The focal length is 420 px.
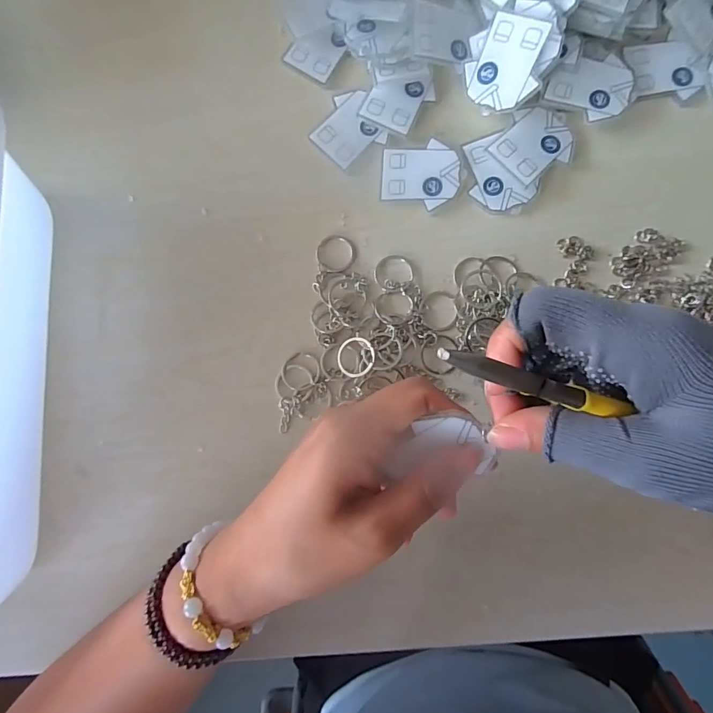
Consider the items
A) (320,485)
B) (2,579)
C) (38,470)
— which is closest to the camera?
(320,485)

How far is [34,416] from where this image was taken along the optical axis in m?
0.264

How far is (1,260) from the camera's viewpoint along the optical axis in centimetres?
21.3

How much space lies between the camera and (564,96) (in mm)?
266

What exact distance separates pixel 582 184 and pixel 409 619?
29.3 cm

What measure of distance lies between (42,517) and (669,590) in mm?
380

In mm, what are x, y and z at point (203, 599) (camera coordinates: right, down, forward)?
(-64, 102, 178)

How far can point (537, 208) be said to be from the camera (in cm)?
26.8

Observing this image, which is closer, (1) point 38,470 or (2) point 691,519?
(2) point 691,519

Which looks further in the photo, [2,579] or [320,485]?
[2,579]

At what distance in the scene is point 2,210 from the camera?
0.702 feet

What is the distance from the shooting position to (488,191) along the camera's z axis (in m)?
0.270

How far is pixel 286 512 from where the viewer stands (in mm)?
171

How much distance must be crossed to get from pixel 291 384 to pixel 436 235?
5.22 inches

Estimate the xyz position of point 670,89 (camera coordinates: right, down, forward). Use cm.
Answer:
(19.7, -16.8, 26.7)

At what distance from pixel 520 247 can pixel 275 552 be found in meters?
0.222

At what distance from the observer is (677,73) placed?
0.266 meters

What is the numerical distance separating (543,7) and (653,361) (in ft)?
0.778

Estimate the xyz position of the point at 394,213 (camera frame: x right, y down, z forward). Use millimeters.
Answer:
(25, -92, 275)

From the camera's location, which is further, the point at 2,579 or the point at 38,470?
the point at 38,470

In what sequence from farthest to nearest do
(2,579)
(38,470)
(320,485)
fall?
(38,470) > (2,579) > (320,485)

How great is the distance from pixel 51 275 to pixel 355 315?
8.12 inches

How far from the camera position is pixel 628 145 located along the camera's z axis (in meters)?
0.266
